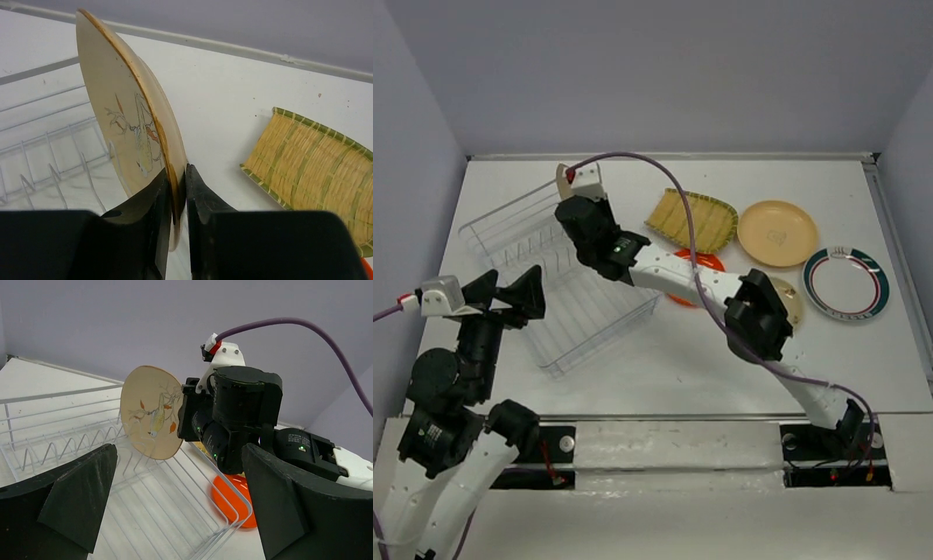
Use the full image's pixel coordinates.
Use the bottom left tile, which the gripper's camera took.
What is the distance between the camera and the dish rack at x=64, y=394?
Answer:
about 45.4 cm
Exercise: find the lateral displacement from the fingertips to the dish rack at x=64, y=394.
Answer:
left by 24.0 cm
